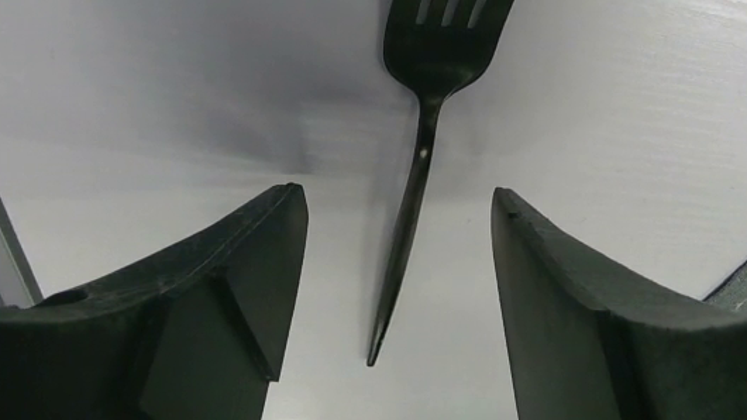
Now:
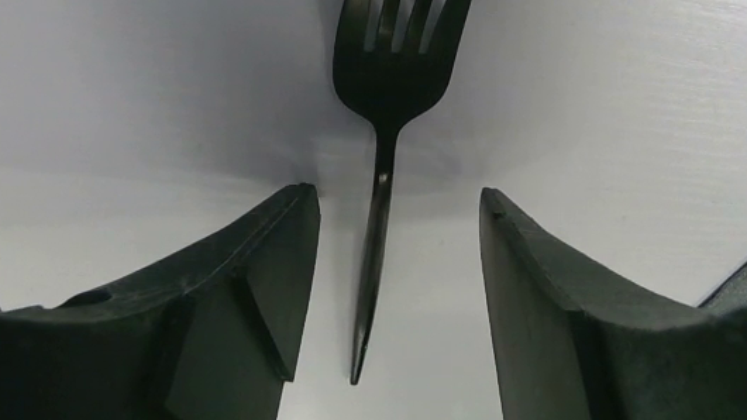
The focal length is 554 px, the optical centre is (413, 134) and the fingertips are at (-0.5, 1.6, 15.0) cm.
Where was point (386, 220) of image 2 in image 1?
[421, 197]
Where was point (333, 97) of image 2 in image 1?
[381, 69]
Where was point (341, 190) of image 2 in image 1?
[377, 167]
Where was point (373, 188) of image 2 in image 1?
[412, 164]
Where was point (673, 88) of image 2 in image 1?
[682, 79]
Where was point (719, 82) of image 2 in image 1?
[726, 76]
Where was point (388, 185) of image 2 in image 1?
[427, 160]
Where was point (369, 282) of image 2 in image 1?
[397, 264]
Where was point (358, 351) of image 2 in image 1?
[377, 335]
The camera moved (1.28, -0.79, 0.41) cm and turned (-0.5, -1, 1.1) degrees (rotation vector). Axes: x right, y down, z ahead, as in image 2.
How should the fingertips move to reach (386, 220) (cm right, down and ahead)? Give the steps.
Match in image 1: (421, 197)
Lens distortion: small
Without the rotation = (421, 197) rotated by (0.5, 1, -1.1) degrees = (432, 192)
Disparity in x = 432 − 386 = 46 px
Pixels from centre = 432 − 413 = 19 px
Depth = (focal length × move right − pixels from centre × move ahead) ÷ disparity = (554 × 1.28 − 19 × 0.41) ÷ 46 = (709.12 − 7.79) ÷ 46 = 701.33 ÷ 46 = 15.2 cm
Right of the camera = (x − centre x) × depth ÷ focal length = (386 − 413) × 15.2 ÷ 554 = -0.7 cm
Down from the camera = (y − centre y) × depth ÷ focal length = (220 − 134) × 15.2 ÷ 554 = 2.4 cm
From the fingertips = (right, down, depth) − fingertips = (-0.7, 2.4, 15.2) − (-0.5, 1.6, 15.0) = (-0.2, 0.8, 0.2) cm
Would the fingertips close on that exact spot? yes
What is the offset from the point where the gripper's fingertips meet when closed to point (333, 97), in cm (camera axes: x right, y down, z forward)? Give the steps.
Match in image 1: (381, 69)
Lens distortion: small
Without the rotation = (381, 69) rotated by (0.5, 1, -1.1) degrees = (389, 65)
Disparity in x = 389 − 333 = 56 px
Pixels from centre = 389 − 413 = -24 px
Depth = (focal length × move right − pixels from centre × move ahead) ÷ disparity = (554 × 1.28 − (-24) × 0.41) ÷ 56 = (709.12 − (-9.84)) ÷ 56 = 718.96 ÷ 56 = 12.8 cm
Right of the camera = (x − centre x) × depth ÷ focal length = (333 − 413) × 12.8 ÷ 554 = -1.8 cm
Down from the camera = (y − centre y) × depth ÷ focal length = (97 − 134) × 12.8 ÷ 554 = -0.9 cm
From the fingertips = (right, down, depth) − fingertips = (-1.8, -0.9, 12.8) − (-0.5, 1.6, 15.0) = (-1.3, -2.5, -2.2) cm
Would the fingertips close on that exact spot? no
